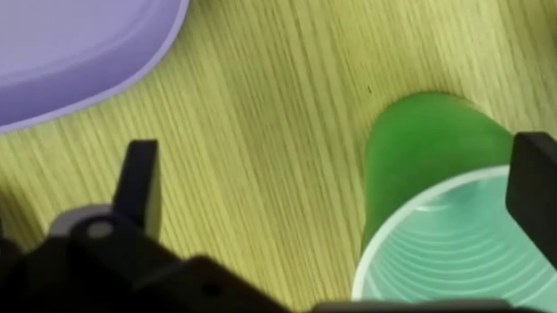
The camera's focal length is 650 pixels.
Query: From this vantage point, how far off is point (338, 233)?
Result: Approximately 32.3 centimeters.
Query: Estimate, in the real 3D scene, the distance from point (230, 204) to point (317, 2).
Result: Approximately 10.5 centimeters.
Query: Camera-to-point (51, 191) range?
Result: Approximately 31.6 centimeters.
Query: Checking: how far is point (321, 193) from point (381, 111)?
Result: Approximately 4.8 centimeters.
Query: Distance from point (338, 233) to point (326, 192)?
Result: Approximately 2.2 centimeters.
